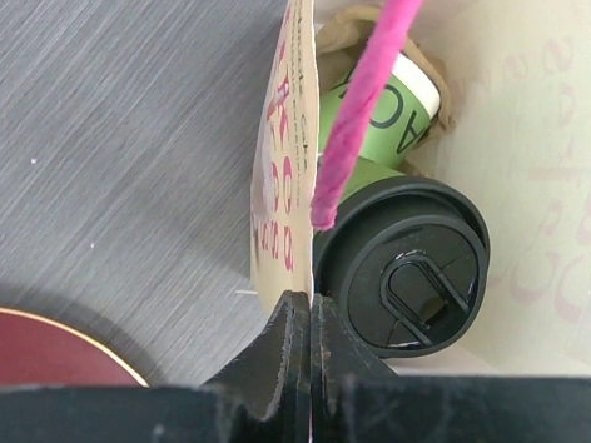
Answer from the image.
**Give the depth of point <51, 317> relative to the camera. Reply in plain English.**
Measured from the camera, point <51, 317> is 37.7 centimeters away.

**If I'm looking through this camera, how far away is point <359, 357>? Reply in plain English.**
From where the picture was taken, point <359, 357> is about 9.2 centimeters away.

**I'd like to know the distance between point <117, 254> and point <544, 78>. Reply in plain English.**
The distance separating point <117, 254> and point <544, 78> is roughly 31.2 centimeters.

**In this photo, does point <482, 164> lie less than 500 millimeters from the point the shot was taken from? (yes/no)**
Yes

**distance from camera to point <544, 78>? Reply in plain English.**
Point <544, 78> sits 26.0 centimeters from the camera.

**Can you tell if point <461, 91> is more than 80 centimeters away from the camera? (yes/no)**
No

